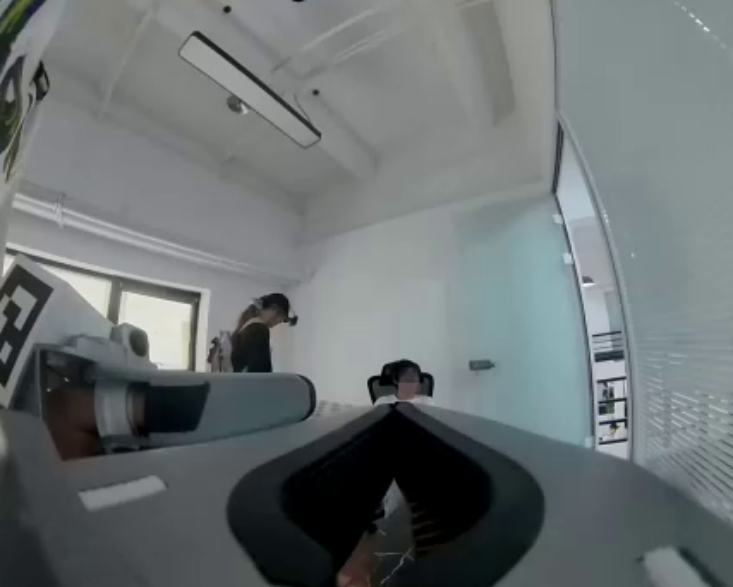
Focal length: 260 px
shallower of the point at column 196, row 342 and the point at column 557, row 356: point at column 557, row 356
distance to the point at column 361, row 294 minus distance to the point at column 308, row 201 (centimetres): -78
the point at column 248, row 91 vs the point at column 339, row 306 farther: point at column 339, row 306
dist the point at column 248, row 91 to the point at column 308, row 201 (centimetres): 204
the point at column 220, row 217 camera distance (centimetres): 264
